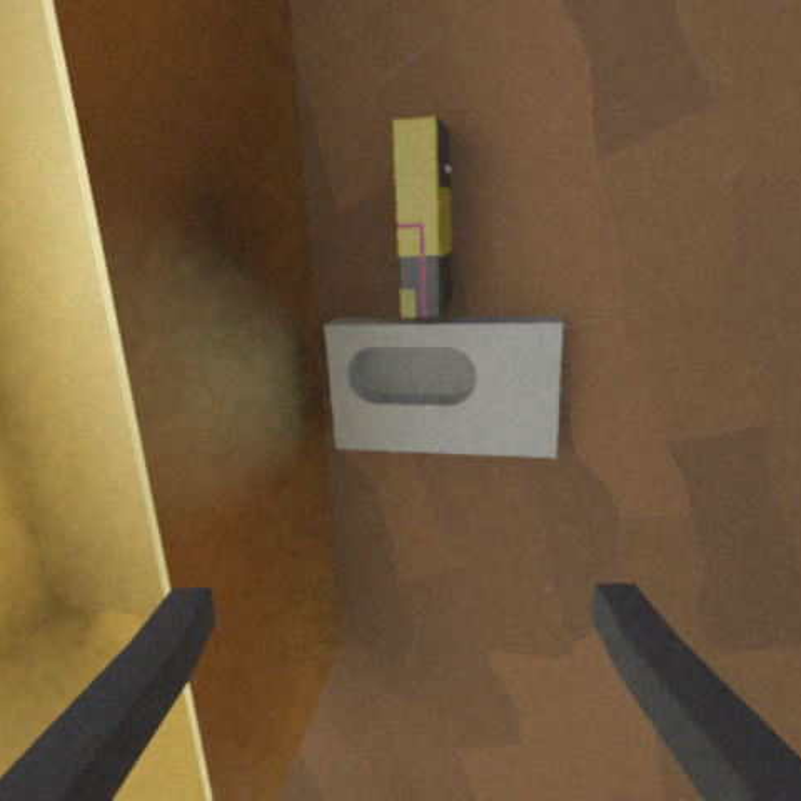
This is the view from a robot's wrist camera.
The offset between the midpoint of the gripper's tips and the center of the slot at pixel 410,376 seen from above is 2.8 centimeters.
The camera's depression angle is 68°.
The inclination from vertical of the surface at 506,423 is 90°.
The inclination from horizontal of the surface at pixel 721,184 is 0°.
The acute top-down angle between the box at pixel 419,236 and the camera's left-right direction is 87°.
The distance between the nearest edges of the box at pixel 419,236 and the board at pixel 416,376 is 0.7 centimeters.
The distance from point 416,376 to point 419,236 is 8.0 centimeters.
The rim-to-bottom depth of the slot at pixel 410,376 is 1.7 centimeters.
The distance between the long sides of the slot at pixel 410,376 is 2.9 centimeters.
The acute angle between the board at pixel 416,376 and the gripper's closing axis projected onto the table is 2°.
